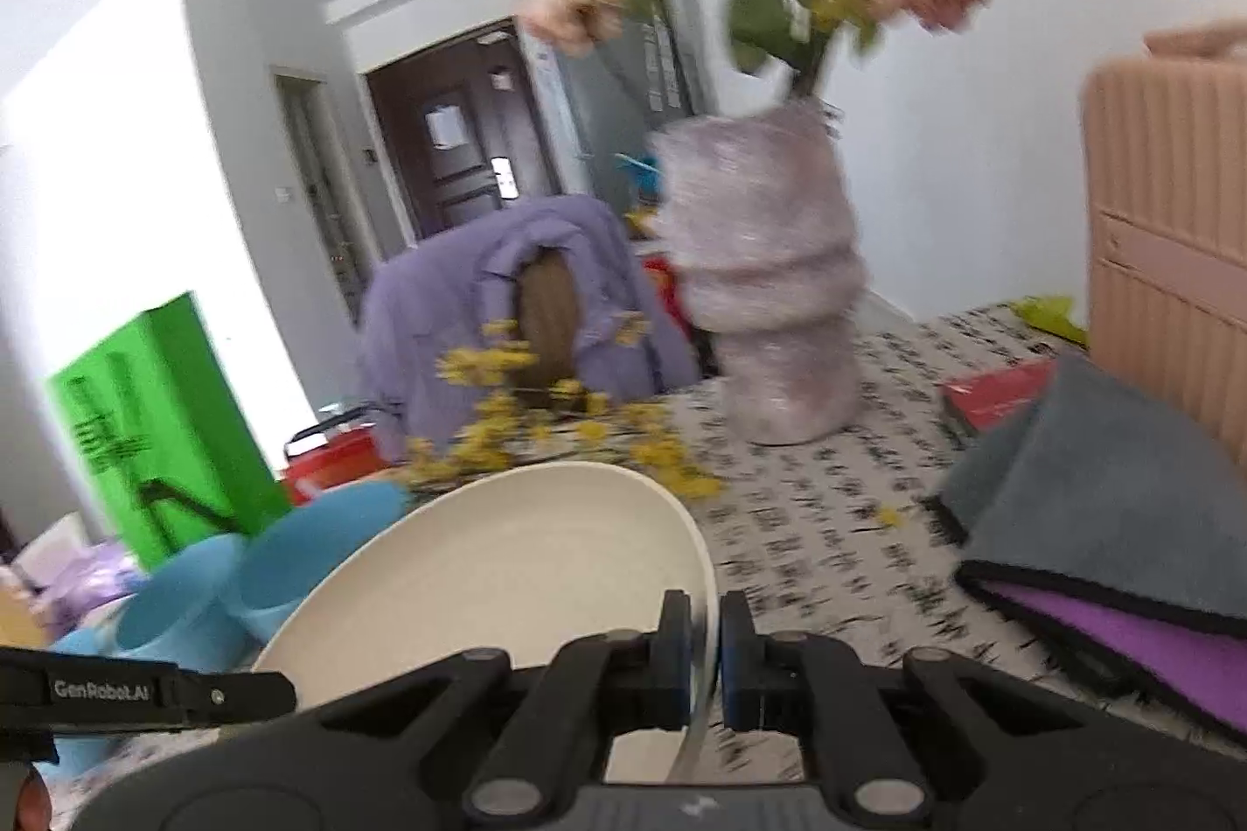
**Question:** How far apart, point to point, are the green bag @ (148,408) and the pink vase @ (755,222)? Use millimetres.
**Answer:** roughly 517 millimetres

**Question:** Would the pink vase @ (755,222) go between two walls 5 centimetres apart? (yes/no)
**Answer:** no

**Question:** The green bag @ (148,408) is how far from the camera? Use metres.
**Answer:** roughly 0.403 metres

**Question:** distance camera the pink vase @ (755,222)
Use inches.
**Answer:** roughly 15.4 inches

